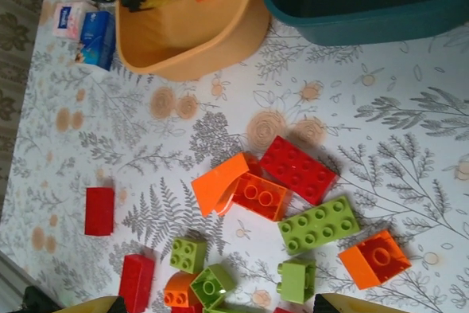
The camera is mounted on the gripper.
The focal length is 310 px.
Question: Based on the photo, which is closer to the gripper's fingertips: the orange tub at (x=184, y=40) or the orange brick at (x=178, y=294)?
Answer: The orange brick

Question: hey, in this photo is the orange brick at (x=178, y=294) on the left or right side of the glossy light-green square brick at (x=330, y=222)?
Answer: Left

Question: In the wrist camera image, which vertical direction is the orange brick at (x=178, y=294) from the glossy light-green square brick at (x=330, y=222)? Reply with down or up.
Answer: Down

